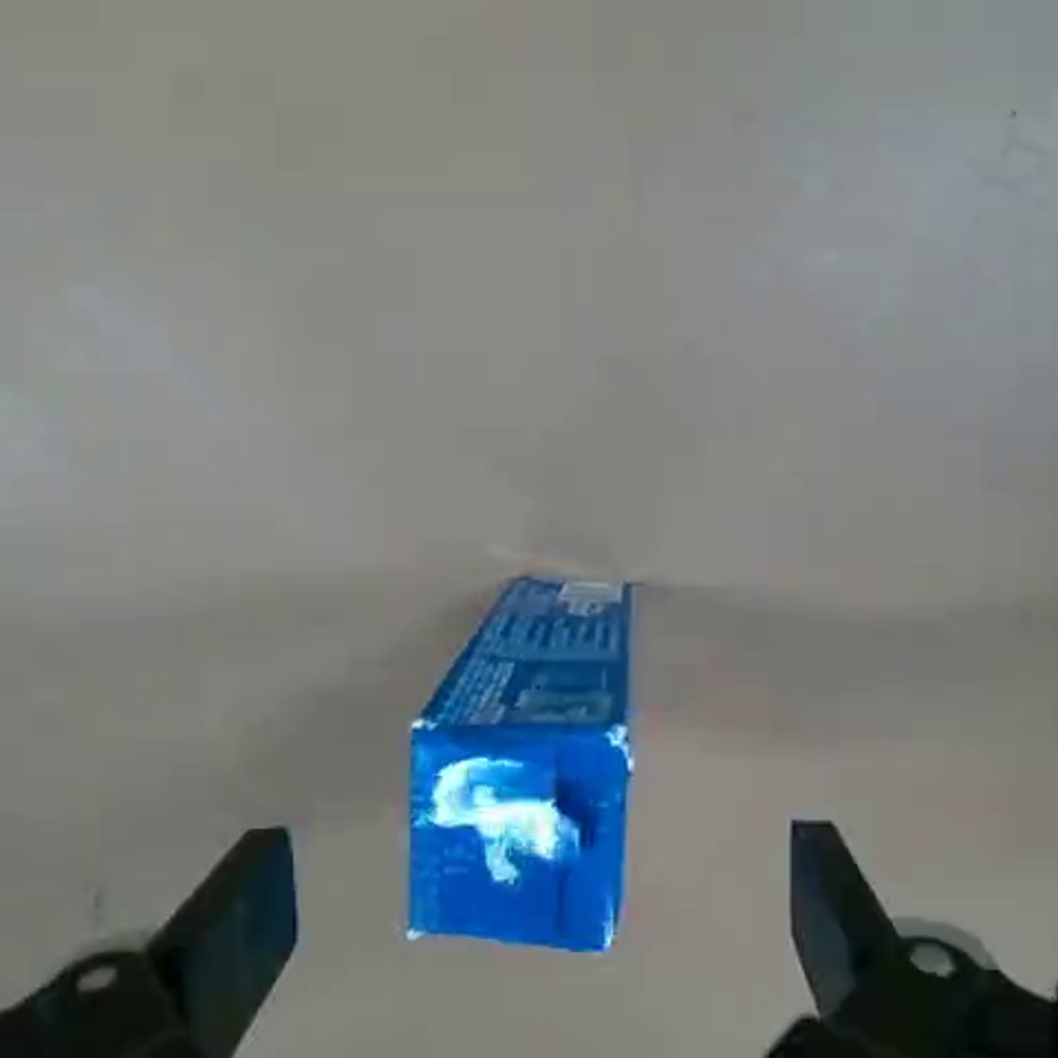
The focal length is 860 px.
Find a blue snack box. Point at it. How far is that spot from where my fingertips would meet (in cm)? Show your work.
Where the fingertips would meet: pixel (549, 831), depth ≈ 15.6 cm
Blue snack box: pixel (525, 770), depth ≈ 21.4 cm
Ahead = object depth - fingertip depth = 21.4 - 15.6 = 5.8 cm
Right of the fingertips ≈ -0.9 cm
Down from the fingertips ≈ 0.5 cm
Straight-line distance = √(ahead² + right² + down²) = √(5.8² + (-0.9)² + 0.5²) = 5.9 cm
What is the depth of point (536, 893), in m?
0.217
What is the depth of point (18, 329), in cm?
37.2
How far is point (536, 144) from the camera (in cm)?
35.5
